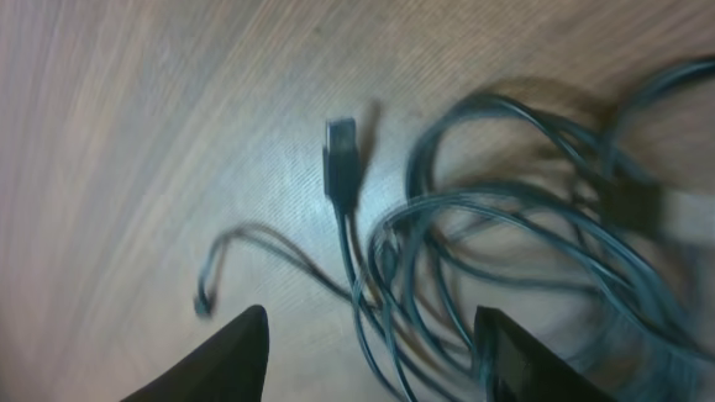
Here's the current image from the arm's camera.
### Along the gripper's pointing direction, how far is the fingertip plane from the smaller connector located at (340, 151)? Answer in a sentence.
Only counting the approach direction, the smaller connector located at (340, 151) is forward of the fingertip plane by 9.9 centimeters.

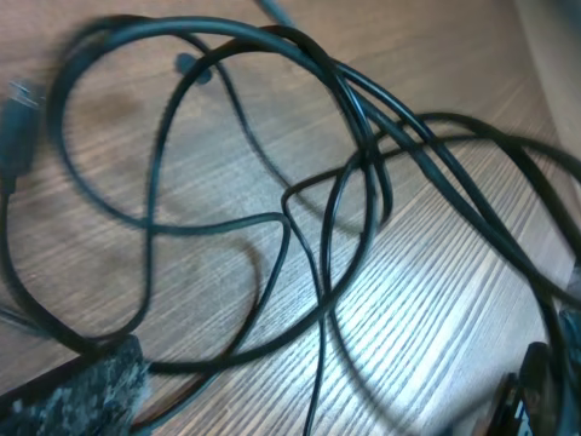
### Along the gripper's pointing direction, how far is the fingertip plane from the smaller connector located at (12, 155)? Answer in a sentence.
Only counting the approach direction, the smaller connector located at (12, 155) is forward of the fingertip plane by 7.6 centimeters.

